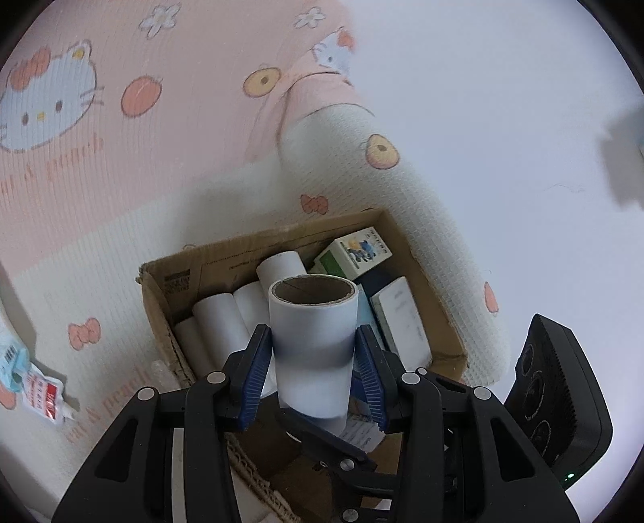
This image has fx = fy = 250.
In the depth comparison of the spot at <303, 347> and the spot at <397, 304>, the closer one is the spot at <303, 347>.
From the spot at <397, 304> to the spot at <474, 355> it is 147 millimetres.
Of the spot at <474, 355> and the spot at <296, 235>, the more remote from the camera is the spot at <474, 355>.
